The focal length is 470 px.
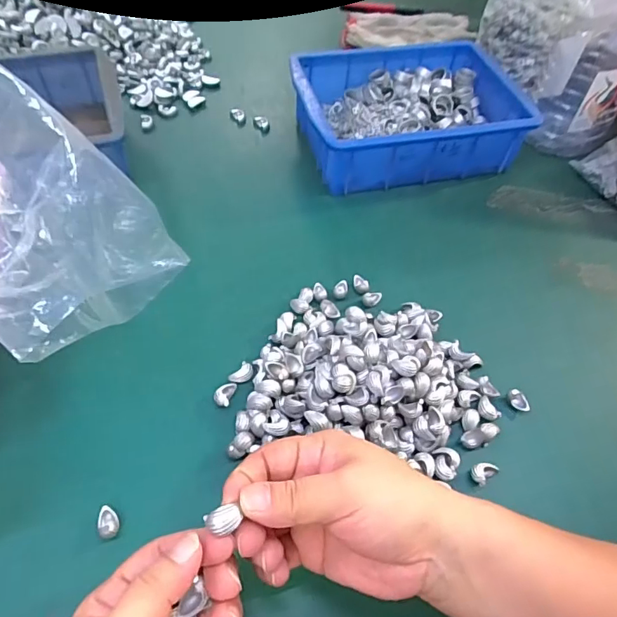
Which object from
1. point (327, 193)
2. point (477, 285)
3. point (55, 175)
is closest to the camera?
point (55, 175)

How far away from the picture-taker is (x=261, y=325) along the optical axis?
412 millimetres

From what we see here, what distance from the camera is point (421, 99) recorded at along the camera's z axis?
0.552 meters

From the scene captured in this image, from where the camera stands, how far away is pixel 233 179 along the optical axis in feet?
1.737

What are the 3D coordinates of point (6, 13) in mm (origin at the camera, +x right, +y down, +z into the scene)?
(-363, -354, 570)

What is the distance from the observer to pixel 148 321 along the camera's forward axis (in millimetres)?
403

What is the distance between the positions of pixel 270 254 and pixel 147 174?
17.6 cm

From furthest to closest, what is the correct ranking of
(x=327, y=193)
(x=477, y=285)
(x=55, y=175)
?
(x=327, y=193)
(x=477, y=285)
(x=55, y=175)

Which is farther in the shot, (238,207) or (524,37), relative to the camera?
(524,37)

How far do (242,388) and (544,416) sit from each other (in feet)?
0.794

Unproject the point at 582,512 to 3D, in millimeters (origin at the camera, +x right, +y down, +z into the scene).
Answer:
(199, 148, 346)

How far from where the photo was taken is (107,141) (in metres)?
0.449

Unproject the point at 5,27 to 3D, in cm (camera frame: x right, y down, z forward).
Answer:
(-36.4, -33.8, 57.1)

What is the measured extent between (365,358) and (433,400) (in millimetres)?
61

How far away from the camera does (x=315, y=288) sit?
16.97 inches

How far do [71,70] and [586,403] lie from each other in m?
0.619

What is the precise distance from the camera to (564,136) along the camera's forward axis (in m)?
0.571

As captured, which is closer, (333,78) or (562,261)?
(562,261)

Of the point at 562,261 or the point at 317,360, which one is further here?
the point at 562,261

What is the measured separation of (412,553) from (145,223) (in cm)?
33.6

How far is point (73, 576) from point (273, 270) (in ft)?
0.905

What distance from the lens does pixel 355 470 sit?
0.229 meters

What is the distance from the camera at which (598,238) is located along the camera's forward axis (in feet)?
1.610
